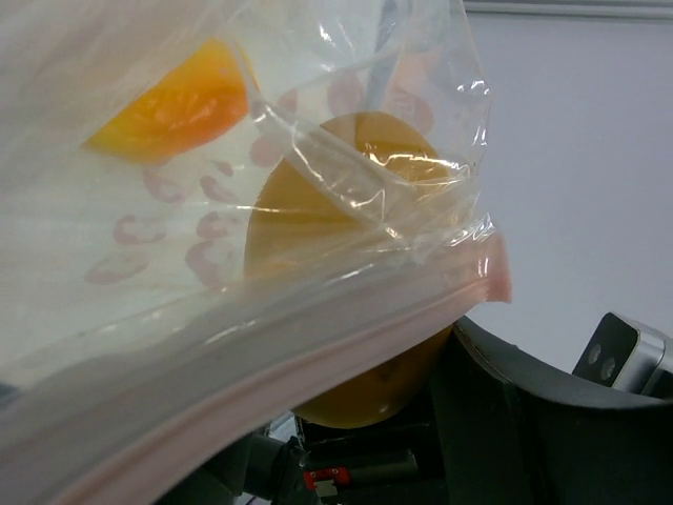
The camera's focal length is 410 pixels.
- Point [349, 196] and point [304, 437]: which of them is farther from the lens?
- My answer is point [304, 437].
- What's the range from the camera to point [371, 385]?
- That's 105 mm.
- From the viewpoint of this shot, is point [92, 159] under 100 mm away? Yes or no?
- No
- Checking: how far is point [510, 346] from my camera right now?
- The camera is 96 mm from point [510, 346].
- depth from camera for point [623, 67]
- Looks like 677 mm.
